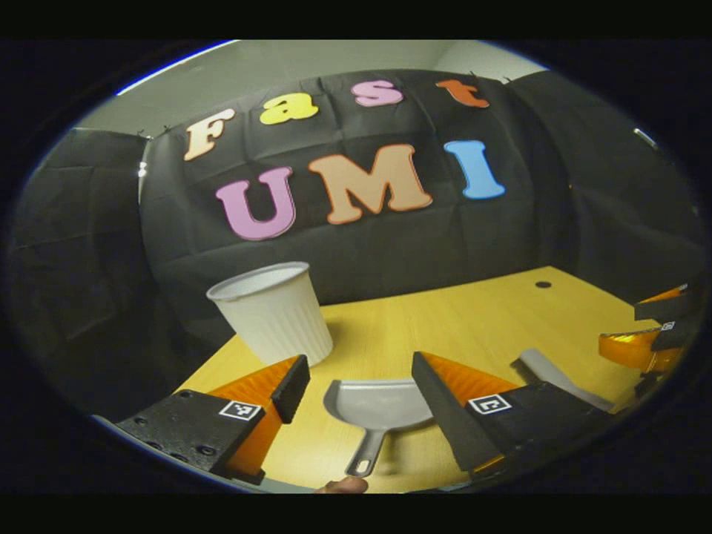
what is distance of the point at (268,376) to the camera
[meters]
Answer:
0.108 m
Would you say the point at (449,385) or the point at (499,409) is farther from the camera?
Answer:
the point at (449,385)
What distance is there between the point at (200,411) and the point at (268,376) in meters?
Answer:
0.051 m
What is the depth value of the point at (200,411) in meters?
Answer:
0.059 m
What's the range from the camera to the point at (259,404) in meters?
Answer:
0.078 m
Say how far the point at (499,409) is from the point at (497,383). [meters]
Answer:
0.030 m
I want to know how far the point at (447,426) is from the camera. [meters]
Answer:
0.075 m
